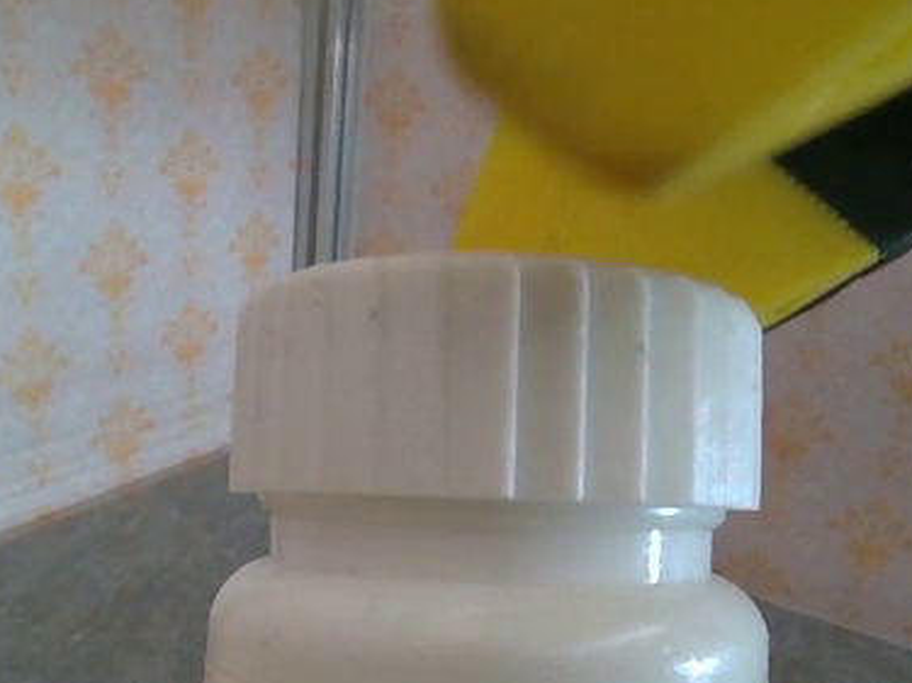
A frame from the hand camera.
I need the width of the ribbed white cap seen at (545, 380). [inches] roughly 0.6 in
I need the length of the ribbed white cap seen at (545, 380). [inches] roughly 1.5 in
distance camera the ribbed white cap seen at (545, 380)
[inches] roughly 2.3 in
